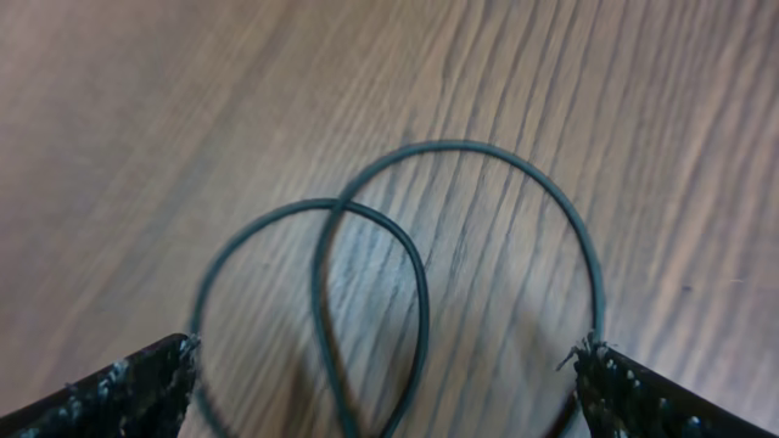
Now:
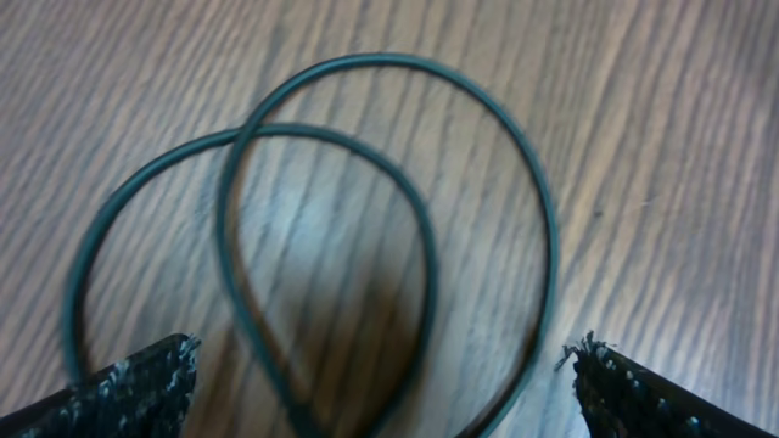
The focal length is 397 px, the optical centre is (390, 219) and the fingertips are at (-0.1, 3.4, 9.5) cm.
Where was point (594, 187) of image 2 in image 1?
[682, 264]
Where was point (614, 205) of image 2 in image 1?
[703, 280]
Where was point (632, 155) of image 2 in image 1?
[721, 235]
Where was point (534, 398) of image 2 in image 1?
out of view
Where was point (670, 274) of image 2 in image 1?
[767, 350]
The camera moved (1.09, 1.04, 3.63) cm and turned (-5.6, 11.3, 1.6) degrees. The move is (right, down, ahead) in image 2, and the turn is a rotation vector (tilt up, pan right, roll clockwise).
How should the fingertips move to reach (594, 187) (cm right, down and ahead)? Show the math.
Same point in image 1: (682, 264)
Lens distortion: small
Corrected for the turn = (682, 264) rotated by (5.6, -11.3, -1.6) degrees = (575, 216)
Parallax in y = 216 - 187 = 29 px
Pixels from centre = 216 - 219 = -3 px
Depth = (focal length * move down - pixels from centre * move ahead) / parallax = (397 * 1.04 - (-3) * 3.63) / 29 = (412.88 - (-10.89)) / 29 = 423.77 / 29 = 14.6 cm
Right of the camera = (x - centre x) * depth / focal length = (594 - 390) * 14.6 / 397 = 7.5 cm
Down from the camera = (y - centre y) * depth / focal length = (187 - 219) * 14.6 / 397 = -1.2 cm
From the fingertips = (right, down, depth) - fingertips = (7.5, -1.2, 14.6) - (-0.1, 3.4, 9.5) = (7.6, -4.6, 5.1) cm
Would the fingertips close on that exact spot? no
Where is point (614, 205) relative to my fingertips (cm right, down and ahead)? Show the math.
Same point in image 1: (703, 280)
Lens distortion: small, but there's too little parallax to triangulate reliably
Estimated depth ~ 14.4 cm
Right of the camera = (x - centre x) * depth / focal length = (614 - 390) * 14.4 / 397 = 8.1 cm
Down from the camera = (y - centre y) * depth / focal length = (205 - 219) * 14.4 / 397 = -0.5 cm
From the fingertips = (right, down, depth) - fingertips = (8.1, -0.5, 14.4) - (-0.1, 3.4, 9.5) = (8.2, -3.9, 4.9) cm
Would the fingertips close on that exact spot? no
